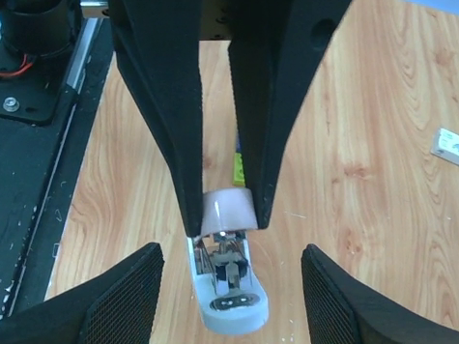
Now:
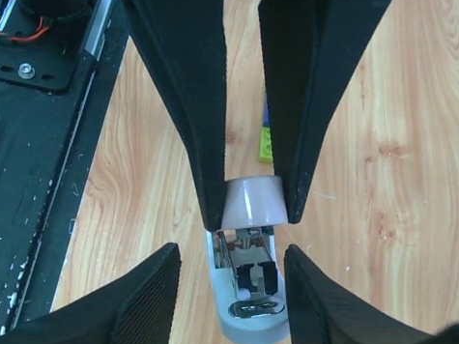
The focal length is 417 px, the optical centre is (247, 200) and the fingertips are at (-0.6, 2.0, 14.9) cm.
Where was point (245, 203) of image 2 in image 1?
[221, 210]
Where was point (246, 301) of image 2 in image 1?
[225, 297]
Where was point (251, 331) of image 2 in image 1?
[230, 320]
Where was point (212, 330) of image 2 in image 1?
out of view
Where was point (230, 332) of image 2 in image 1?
[211, 323]
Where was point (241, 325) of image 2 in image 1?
[220, 316]
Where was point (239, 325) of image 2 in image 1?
[219, 316]
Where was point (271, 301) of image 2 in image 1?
[247, 296]
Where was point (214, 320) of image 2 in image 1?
[194, 333]
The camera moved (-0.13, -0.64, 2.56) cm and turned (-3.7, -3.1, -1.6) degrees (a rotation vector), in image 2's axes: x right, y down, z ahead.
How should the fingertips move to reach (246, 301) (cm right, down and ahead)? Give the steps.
In image 1: (225, 297)
Lens distortion: small
Without the rotation = (225, 297) rotated by (3.7, 3.1, 1.6) degrees = (245, 269)
Parallax in y = 269 − 301 = -32 px
Pixels from centre = 269 − 200 = 69 px
Depth = (focal length × move down − pixels from centre × move ahead) / parallax = (417 × (-0.64) − 69 × 2.56) / (-32) = (-266.88 − 176.64) / (-32) = -443.52 / (-32) = 13.9 cm
Right of the camera = (x − centre x) × depth / focal length = (246 − 247) × 13.9 / 417 = 0.0 cm
Down from the camera = (y − centre y) × depth / focal length = (301 − 200) × 13.9 / 417 = 3.4 cm
From the fingertips = (right, down, depth) − fingertips = (0.0, 3.4, 13.9) − (-0.6, 2.0, 14.9) = (0.6, 1.4, -1.0) cm
Would closing now pinch that exact spot? yes
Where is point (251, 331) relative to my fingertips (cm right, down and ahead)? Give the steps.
In image 1: (230, 320)
Lens distortion: small
Without the rotation = (230, 320) rotated by (3.7, 3.1, 1.6) degrees = (250, 291)
Parallax in y = 291 − 331 = -40 px
Pixels from centre = 291 − 200 = 91 px
Depth = (focal length × move down − pixels from centre × move ahead) / parallax = (417 × (-0.64) − 91 × 2.56) / (-40) = (-266.88 − 232.96) / (-40) = -499.84 / (-40) = 12.5 cm
Right of the camera = (x − centre x) × depth / focal length = (251 − 247) × 12.5 / 417 = 0.1 cm
Down from the camera = (y − centre y) × depth / focal length = (331 − 200) × 12.5 / 417 = 3.9 cm
From the fingertips = (right, down, depth) − fingertips = (0.1, 3.9, 12.5) − (-0.6, 2.0, 14.9) = (0.7, 1.9, -2.4) cm
Would closing now pinch that exact spot? maybe
